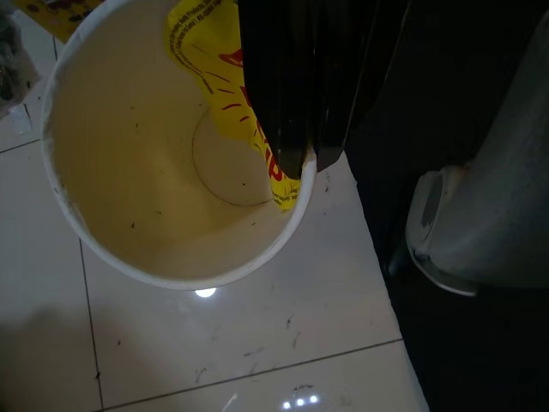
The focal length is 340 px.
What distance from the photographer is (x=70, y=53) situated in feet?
0.303

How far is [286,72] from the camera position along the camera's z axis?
6.3 cm

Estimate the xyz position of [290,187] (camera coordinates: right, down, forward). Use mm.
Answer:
(5, -7, 104)

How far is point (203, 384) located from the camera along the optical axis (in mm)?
551

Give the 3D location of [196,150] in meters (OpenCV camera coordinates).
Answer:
(-0.042, -0.033, 0.182)

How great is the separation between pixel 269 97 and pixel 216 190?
120mm

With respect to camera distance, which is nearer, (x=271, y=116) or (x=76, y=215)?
(x=271, y=116)

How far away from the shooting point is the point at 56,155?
0.103 m

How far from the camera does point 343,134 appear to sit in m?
0.076

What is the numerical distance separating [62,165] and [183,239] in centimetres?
5.8

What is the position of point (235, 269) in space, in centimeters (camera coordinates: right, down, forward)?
(-1.2, 1.7, 10.4)

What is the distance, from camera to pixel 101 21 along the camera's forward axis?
0.088 meters

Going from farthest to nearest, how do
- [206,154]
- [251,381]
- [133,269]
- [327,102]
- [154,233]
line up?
[251,381], [206,154], [154,233], [133,269], [327,102]

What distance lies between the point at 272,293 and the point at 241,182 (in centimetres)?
40.8

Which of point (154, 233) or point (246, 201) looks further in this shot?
point (246, 201)

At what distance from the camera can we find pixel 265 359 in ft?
1.806

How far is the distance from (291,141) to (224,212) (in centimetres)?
10.6

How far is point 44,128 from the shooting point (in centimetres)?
9.9

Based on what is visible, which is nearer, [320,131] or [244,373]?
[320,131]

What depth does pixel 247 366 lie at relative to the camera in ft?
1.807

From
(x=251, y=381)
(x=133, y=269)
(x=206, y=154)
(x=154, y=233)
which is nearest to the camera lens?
(x=133, y=269)

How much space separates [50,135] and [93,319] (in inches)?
22.27
